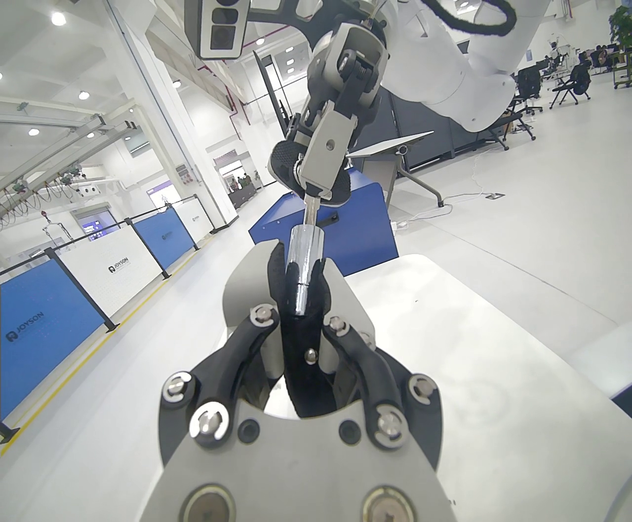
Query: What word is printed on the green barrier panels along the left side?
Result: The barrier panels are blue and white rather than green, and the word on them is JOYSON.
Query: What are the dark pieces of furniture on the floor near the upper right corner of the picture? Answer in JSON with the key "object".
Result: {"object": "office chairs"}
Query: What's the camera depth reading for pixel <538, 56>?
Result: Approx. 14.9 ft
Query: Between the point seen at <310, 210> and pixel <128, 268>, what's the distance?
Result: Approx. 13.8 ft
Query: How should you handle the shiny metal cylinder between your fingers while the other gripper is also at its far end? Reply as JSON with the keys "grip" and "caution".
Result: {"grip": "Hold it firmly and evenly between both fingers, since smooth metal can slip", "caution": "Move slowly and in line with the other gripper, so the part isn't bent or twisted"}
